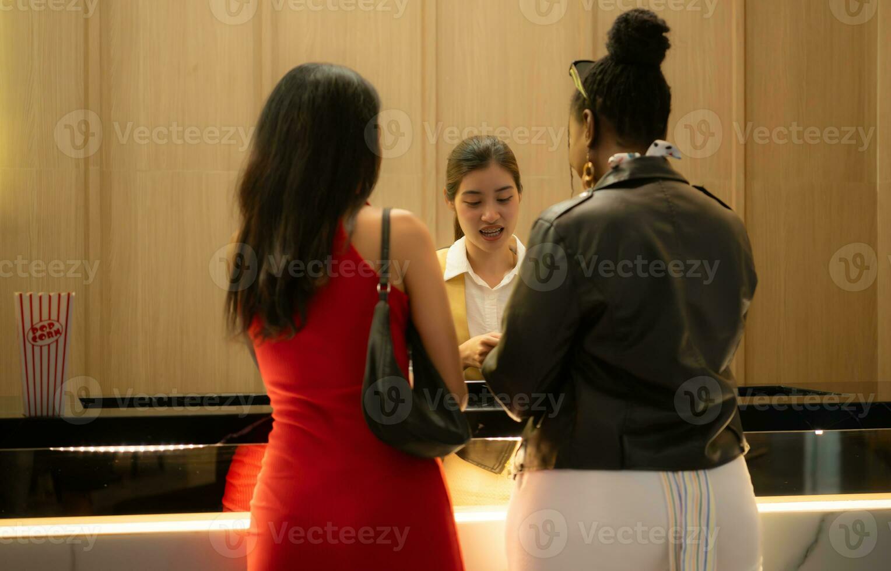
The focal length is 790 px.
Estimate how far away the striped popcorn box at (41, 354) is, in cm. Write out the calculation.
Opposite edges: (44, 292), (44, 417)
Physical size ~ 26.5 cm
Apparent size = 417 - 292 = 125 px
Depth = focal length * physical size / apparent size = 790 * 26.5 / 125 = 167.5 cm
